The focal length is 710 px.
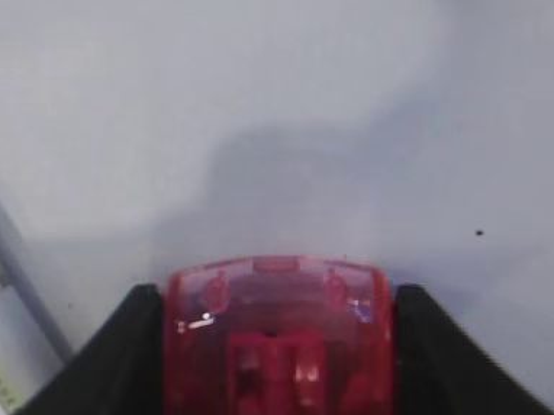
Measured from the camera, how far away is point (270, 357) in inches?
4.23

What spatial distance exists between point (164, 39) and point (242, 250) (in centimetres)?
3.9

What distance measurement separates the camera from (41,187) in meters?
0.125

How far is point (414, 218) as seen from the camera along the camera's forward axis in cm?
12.5

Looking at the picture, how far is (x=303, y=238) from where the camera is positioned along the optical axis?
12.6 cm

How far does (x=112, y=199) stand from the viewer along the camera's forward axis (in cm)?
12.5

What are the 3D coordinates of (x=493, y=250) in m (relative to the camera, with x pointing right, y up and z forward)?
(0.038, -0.007, 0.125)

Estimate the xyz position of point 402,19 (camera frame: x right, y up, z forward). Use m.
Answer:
(0.022, 0.032, 0.121)

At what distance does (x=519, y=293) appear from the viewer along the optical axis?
12.6cm

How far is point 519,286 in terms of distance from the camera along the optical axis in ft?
0.414

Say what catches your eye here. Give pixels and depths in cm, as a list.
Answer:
- red pencil sharpener (277, 382): 10.7 cm

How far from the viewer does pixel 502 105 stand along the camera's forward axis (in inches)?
4.82

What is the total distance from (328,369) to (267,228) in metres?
0.029

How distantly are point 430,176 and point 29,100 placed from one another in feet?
0.233
